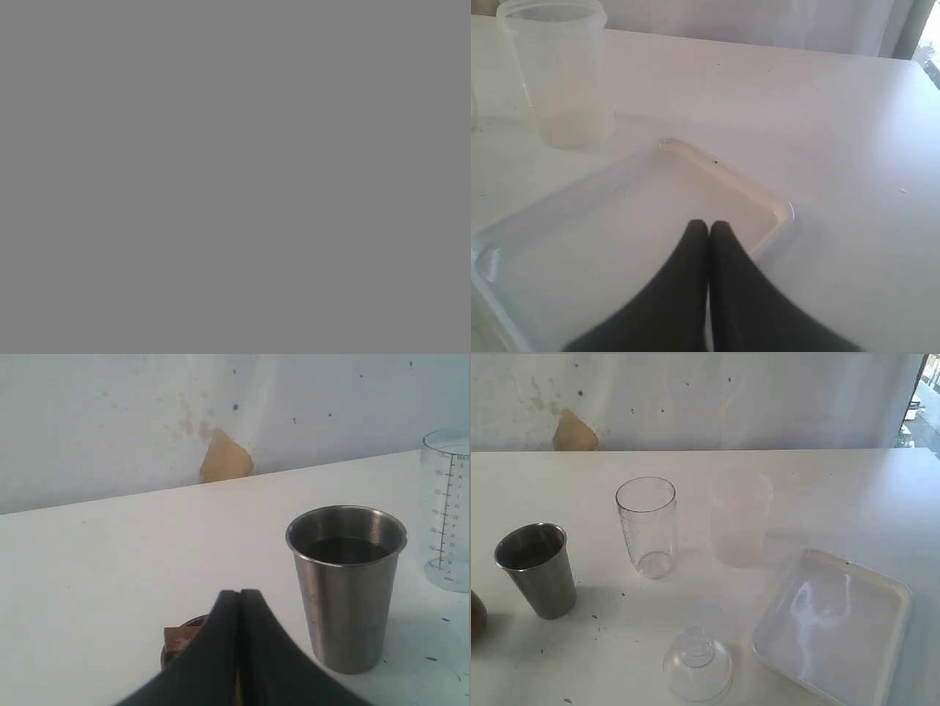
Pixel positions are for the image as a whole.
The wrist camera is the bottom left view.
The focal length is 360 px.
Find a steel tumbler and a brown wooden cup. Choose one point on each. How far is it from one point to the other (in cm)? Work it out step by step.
Steel tumbler: pixel (346, 585), depth: about 24.5 cm
Brown wooden cup: pixel (179, 642), depth: about 25.6 cm
Difference across the image: about 12.3 cm
Depth difference = 25.6 - 24.5 = 1.1 cm
Total distance = sqrt(difference across the image^2 + depth difference^2) = sqrt(12.3^2 + 1.1^2) = 12.3 cm
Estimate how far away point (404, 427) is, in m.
0.734
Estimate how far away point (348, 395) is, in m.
0.694
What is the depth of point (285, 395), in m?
0.685
